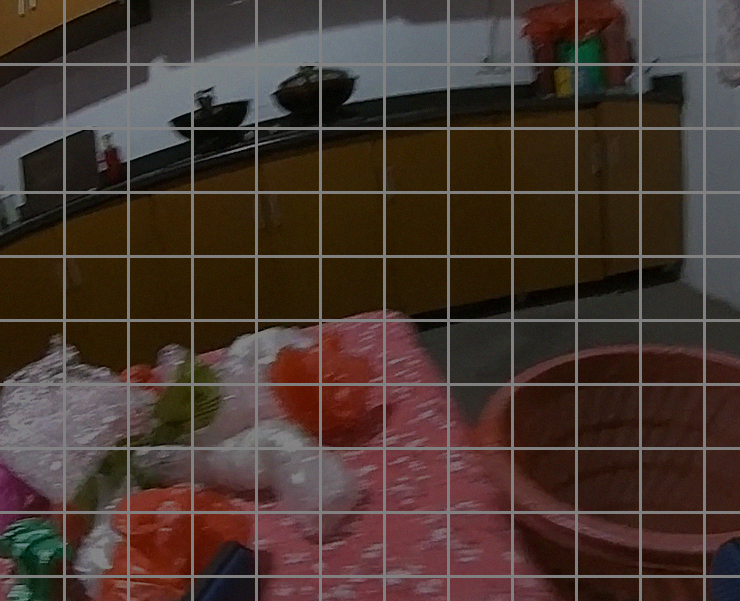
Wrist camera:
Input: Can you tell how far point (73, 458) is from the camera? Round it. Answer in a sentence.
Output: Its depth is about 12in.
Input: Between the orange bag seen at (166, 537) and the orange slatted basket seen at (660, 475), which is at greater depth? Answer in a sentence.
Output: The more distant is the orange slatted basket.
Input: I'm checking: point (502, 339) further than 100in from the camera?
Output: No
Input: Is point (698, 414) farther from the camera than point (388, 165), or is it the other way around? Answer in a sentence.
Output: I think point (388, 165).
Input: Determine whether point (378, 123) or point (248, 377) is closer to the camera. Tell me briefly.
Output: Looks like point (248, 377).
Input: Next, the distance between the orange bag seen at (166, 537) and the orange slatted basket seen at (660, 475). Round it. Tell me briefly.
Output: About 18in, straight-line.
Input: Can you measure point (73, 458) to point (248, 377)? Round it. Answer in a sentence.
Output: It comes to 6in.
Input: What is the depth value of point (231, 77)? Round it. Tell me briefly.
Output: 84in, roughly.
